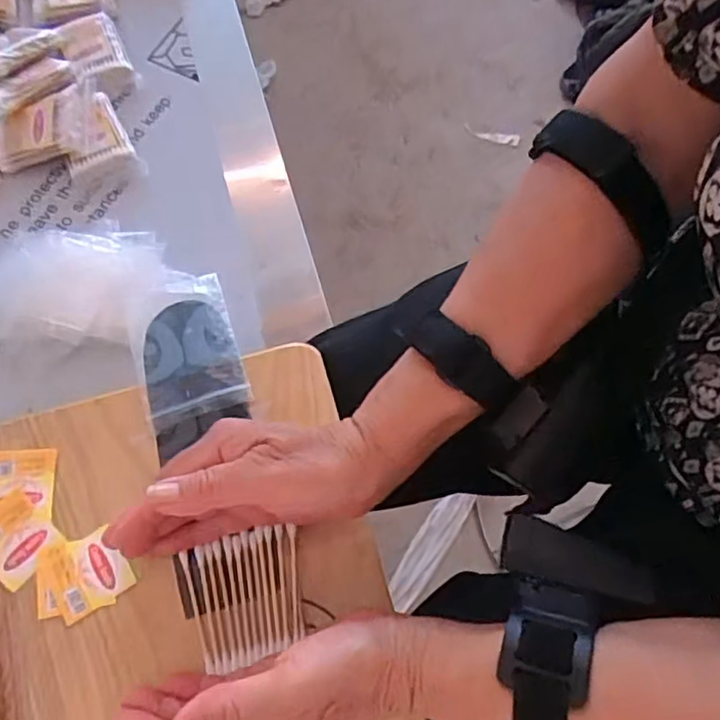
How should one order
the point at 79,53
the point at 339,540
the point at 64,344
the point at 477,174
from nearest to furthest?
the point at 339,540 → the point at 64,344 → the point at 79,53 → the point at 477,174

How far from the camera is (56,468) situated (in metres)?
0.375

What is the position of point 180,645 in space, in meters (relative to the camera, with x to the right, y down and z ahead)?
(-0.099, 0.157, 0.338)

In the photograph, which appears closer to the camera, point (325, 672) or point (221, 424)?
point (325, 672)

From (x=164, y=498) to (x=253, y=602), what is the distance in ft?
0.302

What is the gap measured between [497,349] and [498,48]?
1.078m

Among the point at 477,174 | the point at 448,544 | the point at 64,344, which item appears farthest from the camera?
the point at 477,174

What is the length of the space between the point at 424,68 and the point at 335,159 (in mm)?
272

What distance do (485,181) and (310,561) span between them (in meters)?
0.868

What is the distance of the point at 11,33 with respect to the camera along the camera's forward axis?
54.6cm

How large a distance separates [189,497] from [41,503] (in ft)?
0.431

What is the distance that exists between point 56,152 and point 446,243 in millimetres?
687

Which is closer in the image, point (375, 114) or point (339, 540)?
point (339, 540)

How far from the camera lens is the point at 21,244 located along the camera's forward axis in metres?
0.473

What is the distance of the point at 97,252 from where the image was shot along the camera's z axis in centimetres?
46.2

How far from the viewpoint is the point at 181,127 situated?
22.25 inches

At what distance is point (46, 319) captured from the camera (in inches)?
17.56

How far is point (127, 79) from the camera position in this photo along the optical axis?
1.804 ft

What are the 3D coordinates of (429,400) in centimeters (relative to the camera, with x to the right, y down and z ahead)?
(3.4, 2.0, 31.0)

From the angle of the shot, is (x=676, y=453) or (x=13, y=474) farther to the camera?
(x=13, y=474)

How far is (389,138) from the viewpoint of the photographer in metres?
1.119

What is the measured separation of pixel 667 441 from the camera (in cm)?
33.0

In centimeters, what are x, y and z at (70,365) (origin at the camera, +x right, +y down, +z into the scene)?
(-21.4, 0.4, 45.4)
